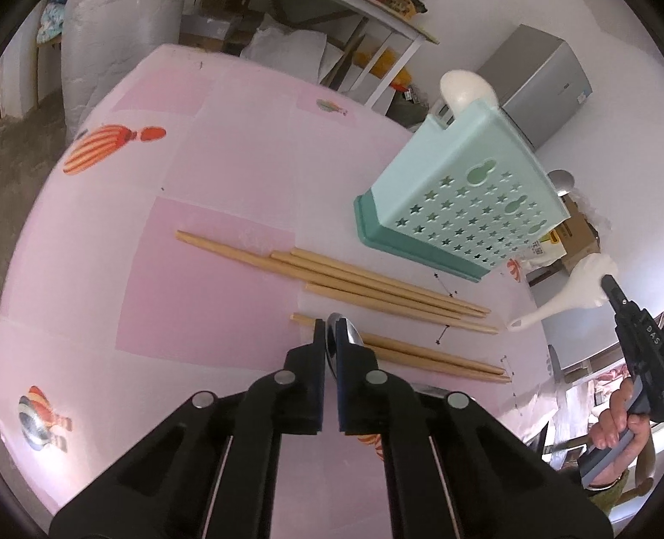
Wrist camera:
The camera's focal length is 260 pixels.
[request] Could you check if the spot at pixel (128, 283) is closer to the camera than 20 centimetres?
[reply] yep
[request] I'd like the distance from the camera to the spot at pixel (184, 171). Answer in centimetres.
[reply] roughly 14.8 centimetres
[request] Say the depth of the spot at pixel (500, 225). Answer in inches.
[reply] roughly 7.6 inches
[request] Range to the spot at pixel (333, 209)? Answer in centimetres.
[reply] roughly 20.6 centimetres
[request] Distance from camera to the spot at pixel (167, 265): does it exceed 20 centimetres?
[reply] nope
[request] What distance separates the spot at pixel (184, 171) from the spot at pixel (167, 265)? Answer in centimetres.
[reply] roughly 7.3 centimetres
